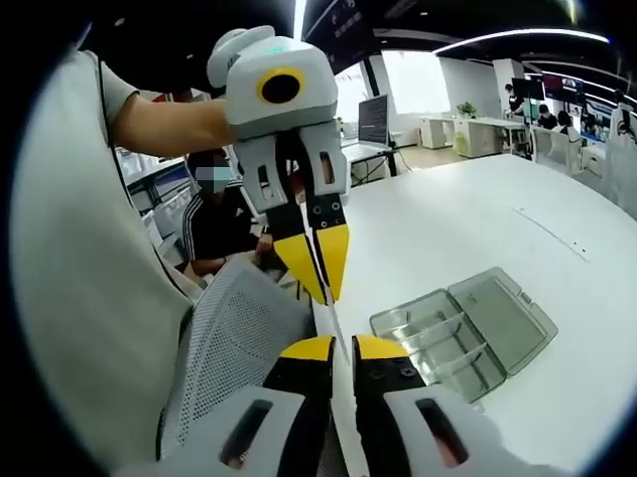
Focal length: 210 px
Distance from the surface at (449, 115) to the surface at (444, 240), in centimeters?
523.8
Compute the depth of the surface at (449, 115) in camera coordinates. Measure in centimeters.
371.9
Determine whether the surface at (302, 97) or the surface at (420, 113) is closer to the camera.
surface at (302, 97)
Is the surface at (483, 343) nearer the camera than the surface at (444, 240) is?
Yes
